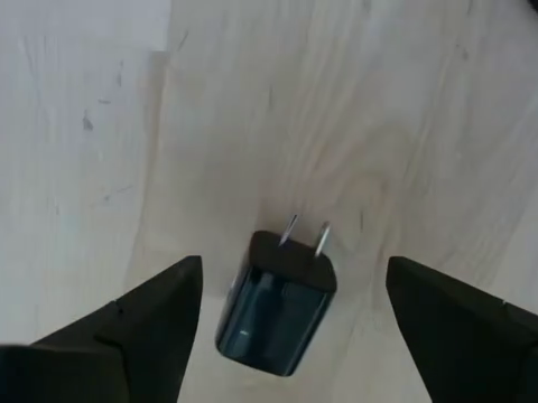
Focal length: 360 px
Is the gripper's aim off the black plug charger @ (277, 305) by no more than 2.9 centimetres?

Yes.

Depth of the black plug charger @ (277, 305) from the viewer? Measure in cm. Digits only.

11.5

